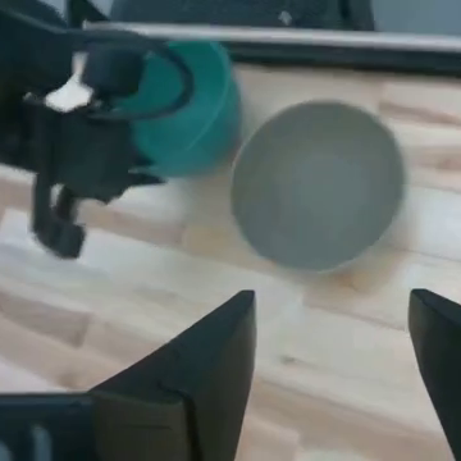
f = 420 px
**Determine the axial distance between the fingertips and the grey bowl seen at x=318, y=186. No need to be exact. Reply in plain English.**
Close to 28 cm.

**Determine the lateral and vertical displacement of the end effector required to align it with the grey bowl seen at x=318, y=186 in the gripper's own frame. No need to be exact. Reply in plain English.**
It's 1 cm to the right and 4 cm down.

